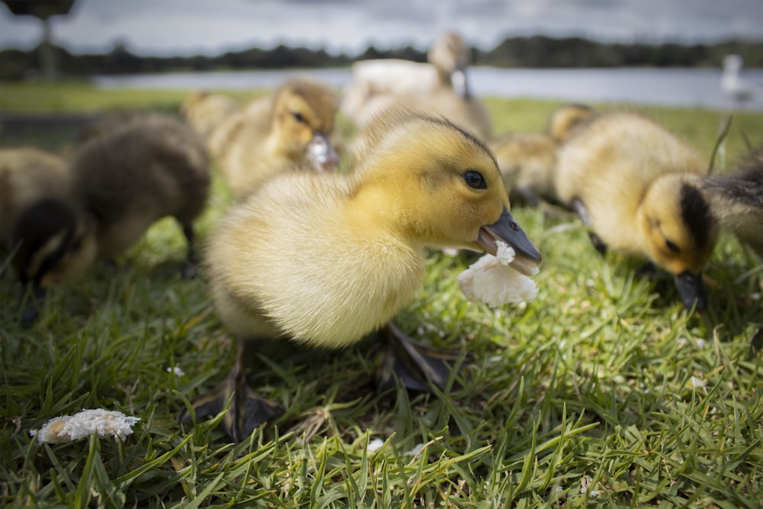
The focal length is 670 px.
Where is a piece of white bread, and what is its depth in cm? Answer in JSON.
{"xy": [496, 280], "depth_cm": 22.5}
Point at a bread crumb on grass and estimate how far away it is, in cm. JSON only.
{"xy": [85, 426], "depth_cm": 19.4}
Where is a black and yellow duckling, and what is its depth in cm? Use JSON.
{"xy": [354, 252], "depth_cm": 20.6}
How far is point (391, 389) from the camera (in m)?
0.241
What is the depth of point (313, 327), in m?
0.206
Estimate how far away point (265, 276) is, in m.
0.214
